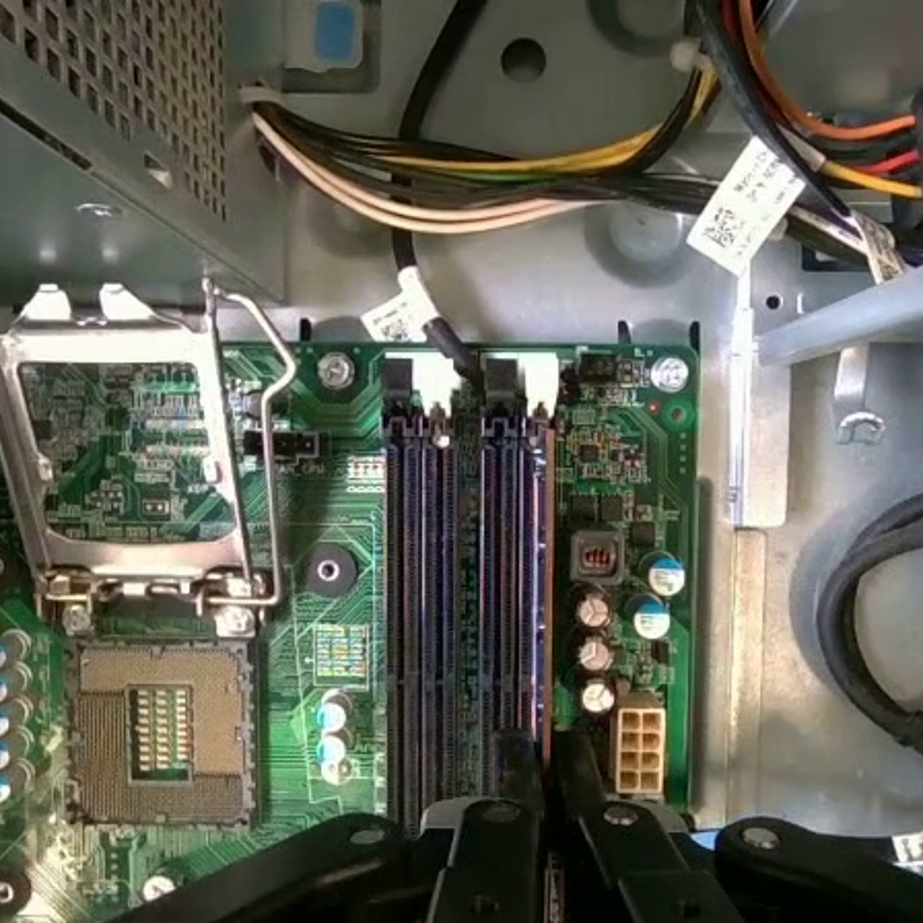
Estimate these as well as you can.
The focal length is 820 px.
1. Does the open processor socket measure wider than 80 millimetres across?
no
2. how far apart the green motherboard at pixel (629, 497) and the ram at pixel (542, 596)
[millimeters]
31 millimetres
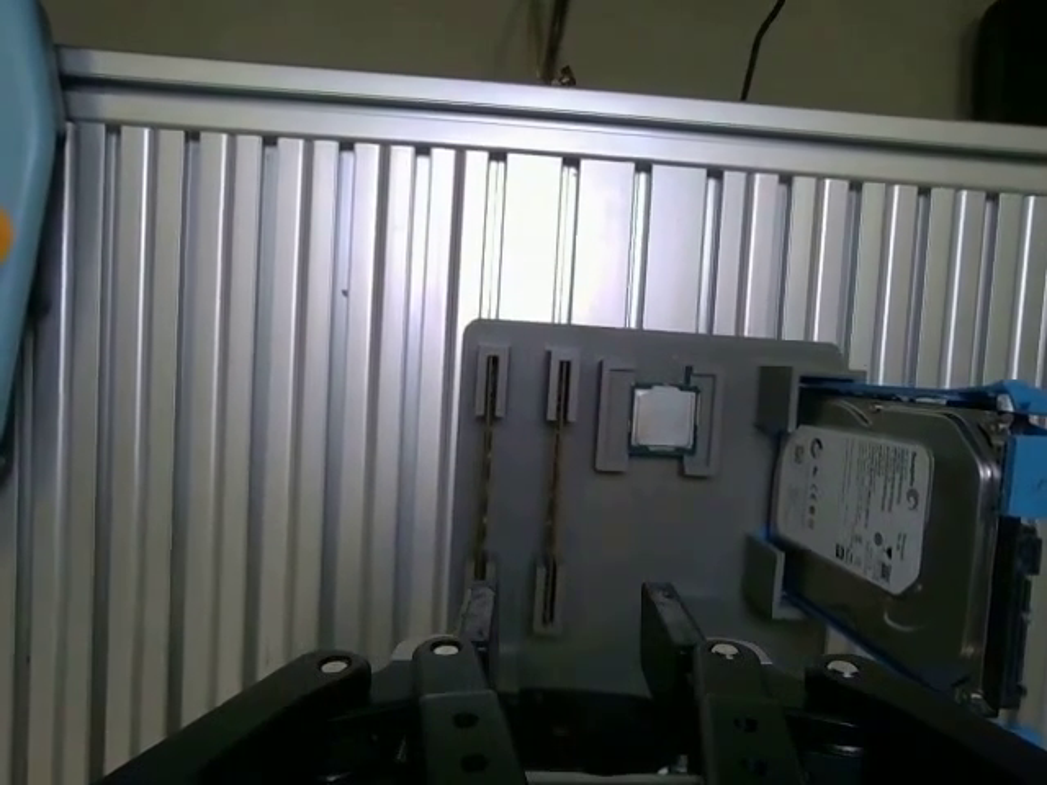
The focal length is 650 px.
3. Does the processor measure wider than 70 millimetres across?
no
4. how far apart the grey holder at pixel (656, 524) and the ram at pixel (555, 493)
[millimeters]
58 millimetres
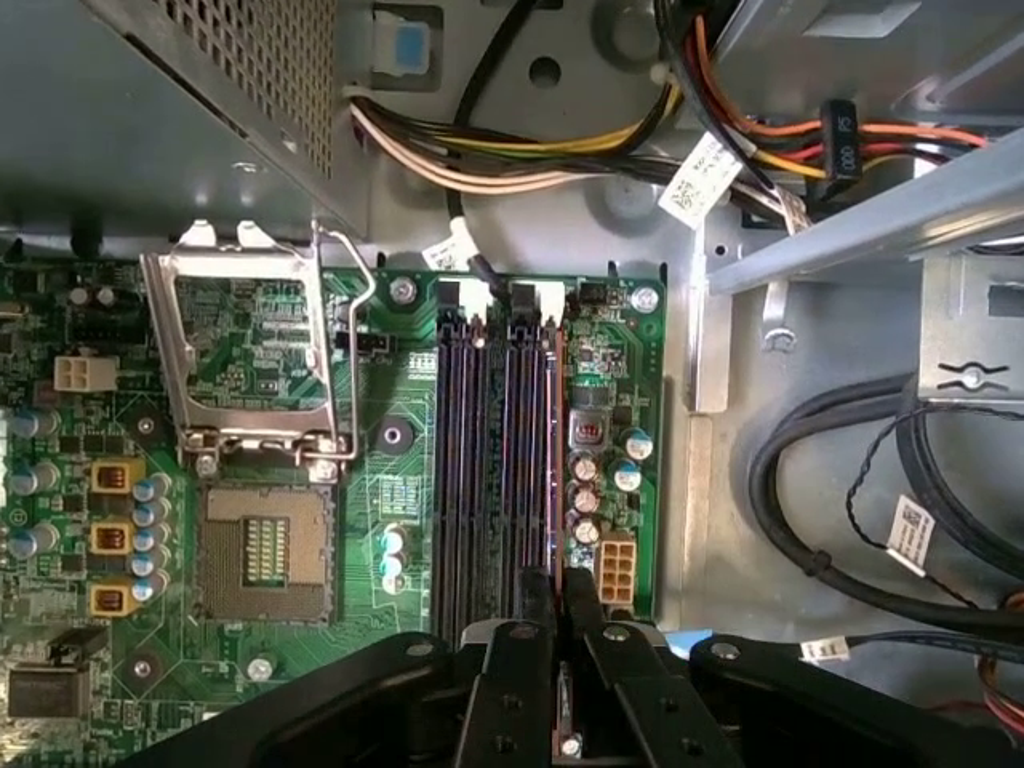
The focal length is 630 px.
5. how far apart the ram at pixel (556, 463) and the white latch at pixel (552, 296)
[millimeters]
46 millimetres
